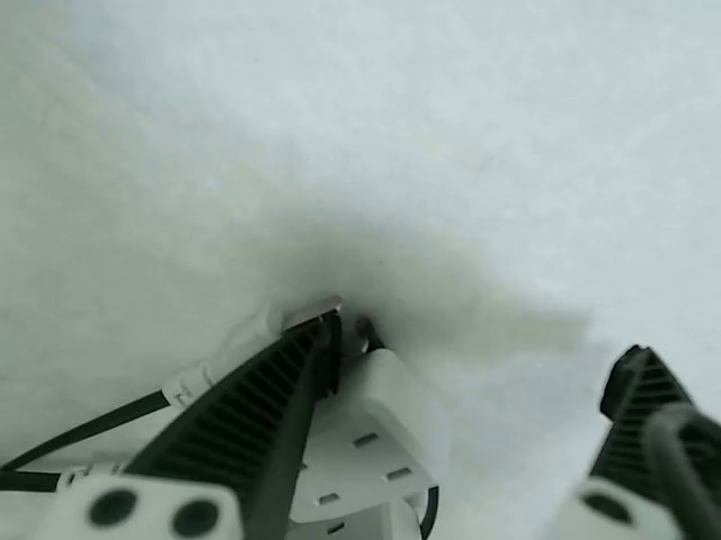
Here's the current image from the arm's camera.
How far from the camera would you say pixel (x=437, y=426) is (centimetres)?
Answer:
14.6 cm
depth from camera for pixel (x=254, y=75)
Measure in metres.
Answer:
0.112 m
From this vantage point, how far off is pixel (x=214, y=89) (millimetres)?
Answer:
114 mm
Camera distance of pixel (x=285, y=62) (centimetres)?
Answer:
11.1 cm
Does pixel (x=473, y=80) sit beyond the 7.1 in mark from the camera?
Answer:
No
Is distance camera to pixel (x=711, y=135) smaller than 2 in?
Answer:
No
